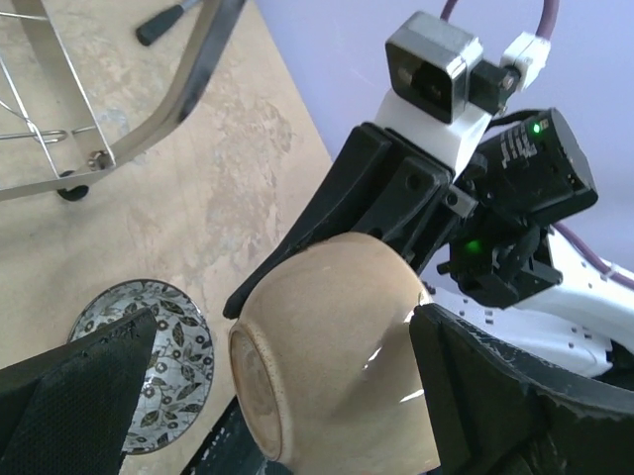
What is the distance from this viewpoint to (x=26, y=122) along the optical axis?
0.32 meters

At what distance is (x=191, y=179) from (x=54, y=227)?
0.15 meters

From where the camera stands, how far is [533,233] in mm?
299

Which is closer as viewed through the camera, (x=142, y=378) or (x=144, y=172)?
(x=142, y=378)

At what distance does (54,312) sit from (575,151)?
0.36 meters

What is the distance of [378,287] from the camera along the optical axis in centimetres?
16.0

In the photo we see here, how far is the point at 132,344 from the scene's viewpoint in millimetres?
125

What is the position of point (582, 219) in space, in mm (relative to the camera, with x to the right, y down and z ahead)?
(395, -27, 632)

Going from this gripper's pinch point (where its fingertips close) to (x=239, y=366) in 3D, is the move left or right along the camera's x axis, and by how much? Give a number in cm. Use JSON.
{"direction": "left", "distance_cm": 2.3}

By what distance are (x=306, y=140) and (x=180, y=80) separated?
1.402ft

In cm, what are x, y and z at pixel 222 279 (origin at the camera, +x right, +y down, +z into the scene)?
(-9.9, 4.4, 44.3)

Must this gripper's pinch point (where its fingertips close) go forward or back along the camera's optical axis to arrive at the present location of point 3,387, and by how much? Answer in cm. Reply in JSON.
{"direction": "back", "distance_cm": 7.1}

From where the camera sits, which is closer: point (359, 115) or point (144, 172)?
point (144, 172)

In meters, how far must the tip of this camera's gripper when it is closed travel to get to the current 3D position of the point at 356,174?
0.10

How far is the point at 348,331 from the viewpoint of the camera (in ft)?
0.50

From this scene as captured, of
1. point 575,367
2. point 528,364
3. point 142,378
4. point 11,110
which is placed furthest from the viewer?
point 575,367

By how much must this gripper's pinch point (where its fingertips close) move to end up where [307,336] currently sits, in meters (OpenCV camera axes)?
(0.006, 0.010, 0.006)

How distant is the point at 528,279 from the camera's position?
0.32 metres

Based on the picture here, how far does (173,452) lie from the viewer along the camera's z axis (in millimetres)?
350

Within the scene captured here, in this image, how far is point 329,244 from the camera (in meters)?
0.18

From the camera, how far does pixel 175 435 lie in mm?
294

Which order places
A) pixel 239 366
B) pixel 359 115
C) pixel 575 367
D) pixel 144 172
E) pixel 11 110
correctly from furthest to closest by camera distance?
pixel 359 115
pixel 575 367
pixel 144 172
pixel 11 110
pixel 239 366

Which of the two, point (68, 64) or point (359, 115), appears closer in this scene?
point (68, 64)

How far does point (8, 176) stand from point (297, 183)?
14.36 inches

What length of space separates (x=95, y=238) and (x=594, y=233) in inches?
26.15

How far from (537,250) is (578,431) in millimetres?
308

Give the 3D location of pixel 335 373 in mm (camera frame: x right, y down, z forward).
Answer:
(6, 48, 149)
